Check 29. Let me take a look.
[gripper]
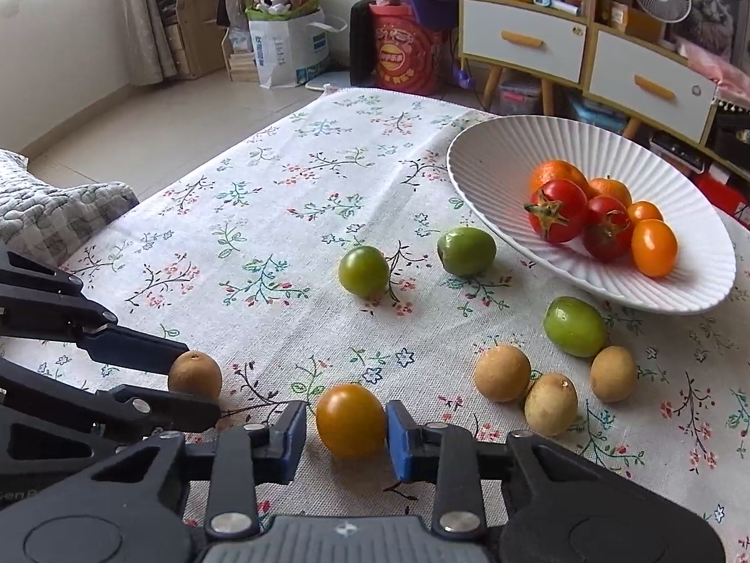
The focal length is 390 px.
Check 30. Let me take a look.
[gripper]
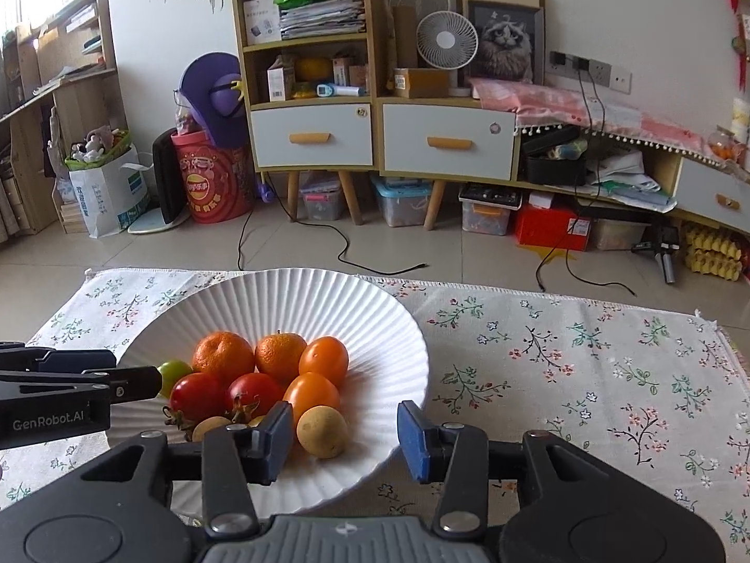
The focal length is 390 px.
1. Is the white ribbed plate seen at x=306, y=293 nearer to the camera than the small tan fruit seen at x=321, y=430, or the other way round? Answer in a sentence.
The small tan fruit is closer.
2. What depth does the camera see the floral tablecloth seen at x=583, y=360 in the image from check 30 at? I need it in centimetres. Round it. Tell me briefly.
Looks like 26 cm.
